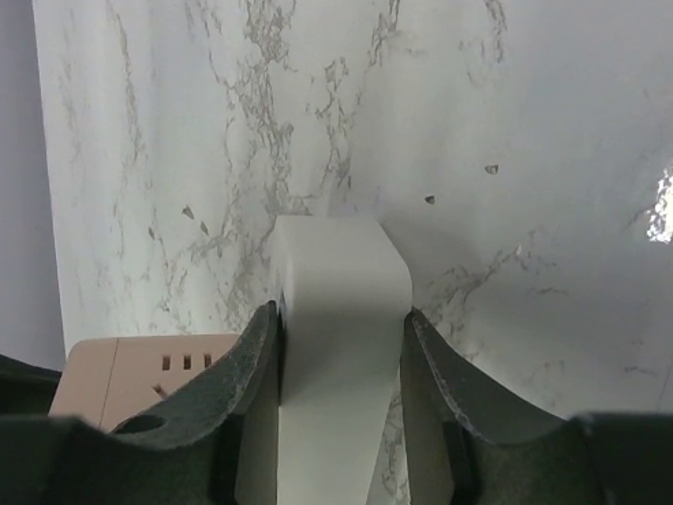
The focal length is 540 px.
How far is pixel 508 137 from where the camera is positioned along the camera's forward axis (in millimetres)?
131

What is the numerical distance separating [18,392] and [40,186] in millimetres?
490

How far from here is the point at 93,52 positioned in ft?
1.250

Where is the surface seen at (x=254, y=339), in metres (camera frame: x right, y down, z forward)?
(-0.018, 0.019, 0.119)

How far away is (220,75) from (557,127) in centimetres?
16.7

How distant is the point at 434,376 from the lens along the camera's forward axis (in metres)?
0.096

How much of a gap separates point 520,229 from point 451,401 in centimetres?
6.3

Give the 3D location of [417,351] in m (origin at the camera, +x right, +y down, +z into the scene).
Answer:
(0.018, 0.022, 0.117)

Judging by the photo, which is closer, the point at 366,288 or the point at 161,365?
the point at 366,288

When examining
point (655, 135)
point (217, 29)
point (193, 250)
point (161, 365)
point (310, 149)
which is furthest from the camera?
point (193, 250)

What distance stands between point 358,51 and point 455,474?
0.135 meters

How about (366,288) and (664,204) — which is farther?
(366,288)

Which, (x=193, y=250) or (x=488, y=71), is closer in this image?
(x=488, y=71)

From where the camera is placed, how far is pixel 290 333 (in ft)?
0.436

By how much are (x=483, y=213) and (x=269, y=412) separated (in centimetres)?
7.5

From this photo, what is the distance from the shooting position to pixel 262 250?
23.4 cm

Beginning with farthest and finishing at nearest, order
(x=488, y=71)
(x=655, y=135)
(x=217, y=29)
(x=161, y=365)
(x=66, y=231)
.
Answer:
(x=66, y=231)
(x=217, y=29)
(x=161, y=365)
(x=488, y=71)
(x=655, y=135)

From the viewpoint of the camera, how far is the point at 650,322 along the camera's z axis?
110 millimetres

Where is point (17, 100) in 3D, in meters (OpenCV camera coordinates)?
(-0.336, -0.160, 0.567)

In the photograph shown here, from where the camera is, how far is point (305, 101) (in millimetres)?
194

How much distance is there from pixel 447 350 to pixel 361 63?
100 millimetres

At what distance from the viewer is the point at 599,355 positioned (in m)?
0.120

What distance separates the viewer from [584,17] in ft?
0.365
